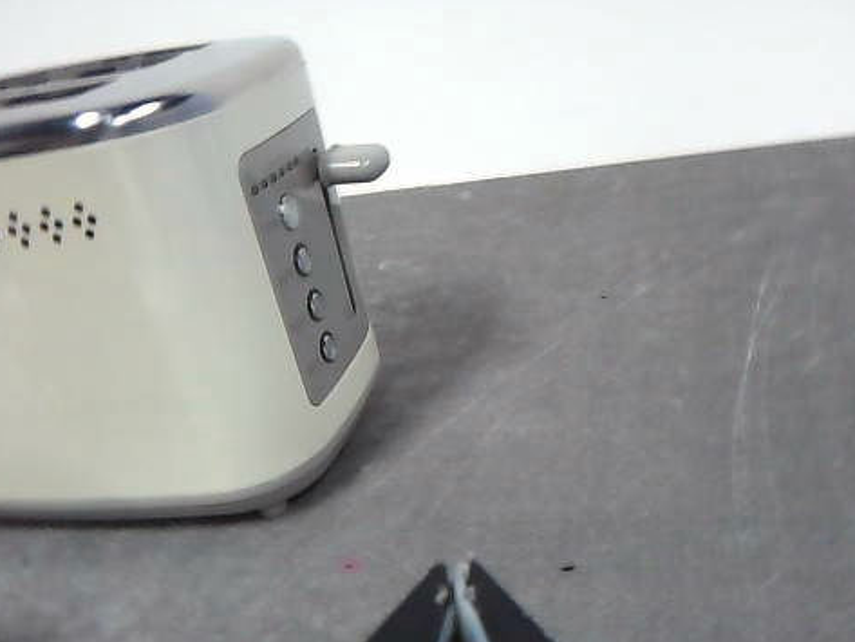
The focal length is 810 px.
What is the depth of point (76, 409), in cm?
33.7
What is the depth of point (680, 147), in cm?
71.9
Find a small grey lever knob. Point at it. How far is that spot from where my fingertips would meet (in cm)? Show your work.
Where the fingertips would meet: at (463, 621), depth ≈ 12.3 cm
Small grey lever knob: at (355, 161), depth ≈ 35.2 cm
Forward = object depth - fingertip depth = 35.2 - 12.3 = 22.9 cm
Right of the fingertips ≈ -4.5 cm
Down from the fingertips ≈ -14.4 cm
Straight-line distance = √(forward² + right² + down²) = √(22.9² + (-4.5)² + (-14.4)²) = 27.4 cm
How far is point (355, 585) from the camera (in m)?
0.33
